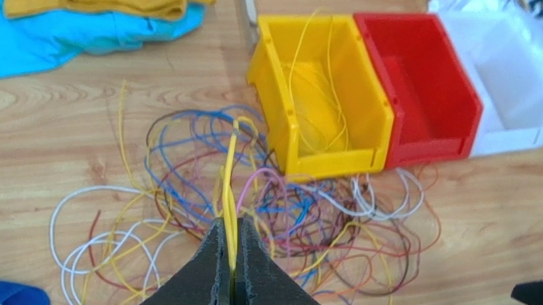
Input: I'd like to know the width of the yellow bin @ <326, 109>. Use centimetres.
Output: ~13.0 centimetres
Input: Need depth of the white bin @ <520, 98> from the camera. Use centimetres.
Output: ~60.2 centimetres
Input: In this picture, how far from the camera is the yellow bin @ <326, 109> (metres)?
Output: ~0.571 metres
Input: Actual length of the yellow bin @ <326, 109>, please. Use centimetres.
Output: ~18.5 centimetres
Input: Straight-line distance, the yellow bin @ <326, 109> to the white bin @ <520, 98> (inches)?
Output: ~10.4 inches
